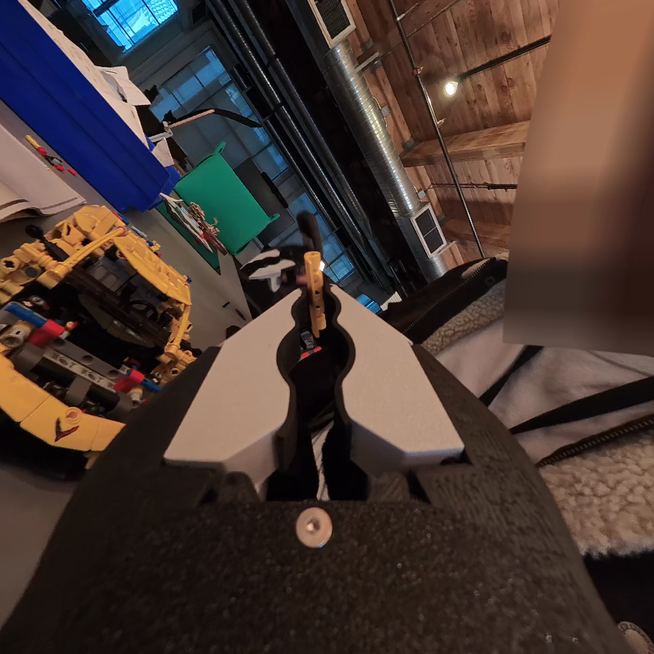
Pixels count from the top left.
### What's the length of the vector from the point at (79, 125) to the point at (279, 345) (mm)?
534

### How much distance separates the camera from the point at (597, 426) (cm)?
24.1

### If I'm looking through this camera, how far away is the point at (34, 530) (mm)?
121

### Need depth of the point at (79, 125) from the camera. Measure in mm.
405

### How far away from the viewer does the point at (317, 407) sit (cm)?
41.7

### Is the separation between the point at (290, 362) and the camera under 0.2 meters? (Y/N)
Y

